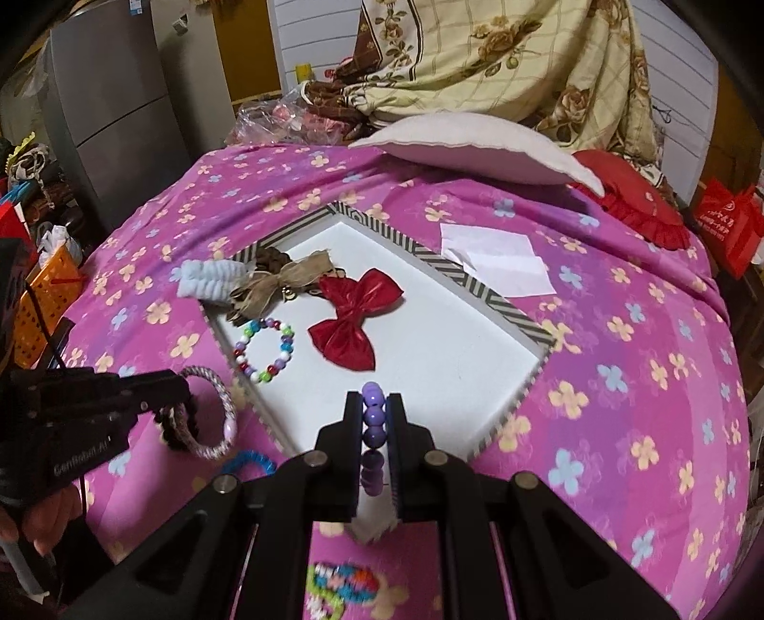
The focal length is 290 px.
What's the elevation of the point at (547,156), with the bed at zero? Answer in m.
Its height is 0.10m.
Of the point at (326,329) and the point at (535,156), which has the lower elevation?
The point at (326,329) is lower.
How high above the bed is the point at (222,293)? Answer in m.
It's 0.04m up.
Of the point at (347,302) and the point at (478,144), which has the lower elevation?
The point at (347,302) is lower.
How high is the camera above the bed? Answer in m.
The camera is at 0.23m.
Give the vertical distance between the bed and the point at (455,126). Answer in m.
Its height is 0.11m.
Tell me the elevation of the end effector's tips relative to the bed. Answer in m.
The drop is 0.11m.
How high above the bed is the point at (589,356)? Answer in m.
It's 0.00m up.
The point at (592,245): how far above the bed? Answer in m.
Its height is 0.00m.
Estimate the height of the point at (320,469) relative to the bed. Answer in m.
Its height is 0.16m.
